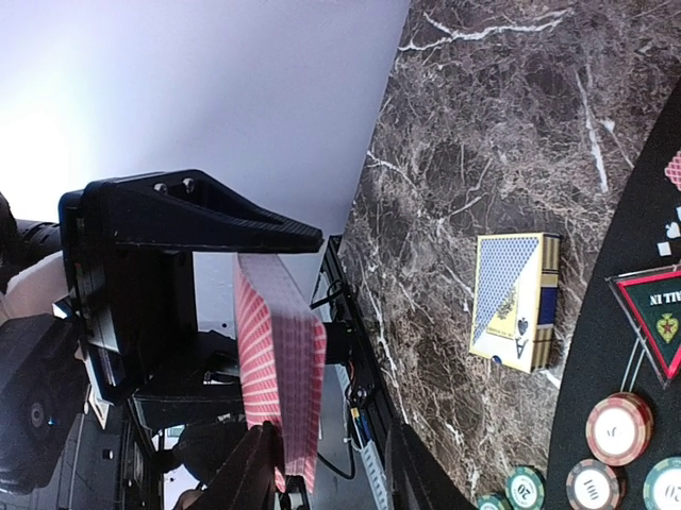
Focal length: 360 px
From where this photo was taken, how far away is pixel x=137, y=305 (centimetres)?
~14.1 centimetres

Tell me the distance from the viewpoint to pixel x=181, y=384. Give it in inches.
~5.8 inches

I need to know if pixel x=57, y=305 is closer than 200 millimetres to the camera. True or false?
True

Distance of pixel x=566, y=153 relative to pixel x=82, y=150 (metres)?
~0.604 metres

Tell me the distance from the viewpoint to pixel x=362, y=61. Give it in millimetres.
~482 millimetres

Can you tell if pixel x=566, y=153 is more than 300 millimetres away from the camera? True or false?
False

